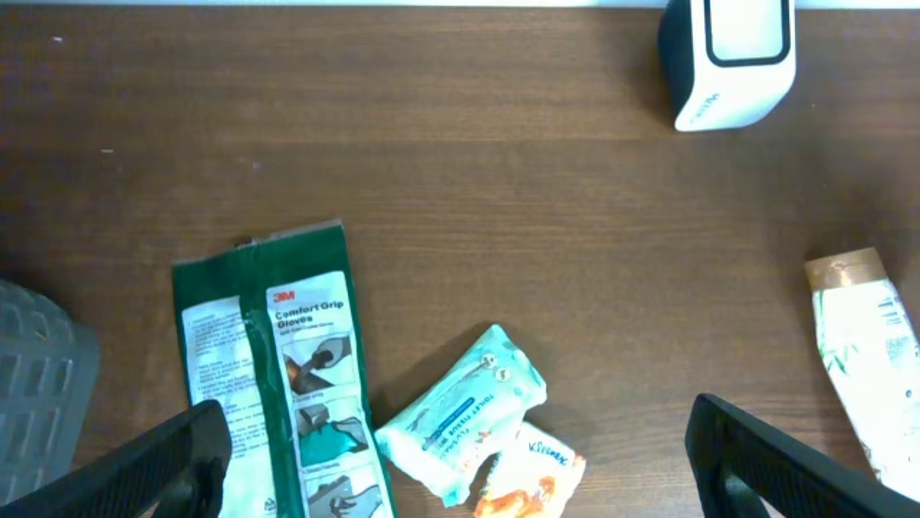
sideways alignment to the tube @ [867, 338] (meters):
right: 0.31
measured fingertip distance to the wipes pack @ [457, 425] (meters):
0.24
the tube @ [867, 338] forward distance from tips along the gripper's pointing direction (meters):
0.22
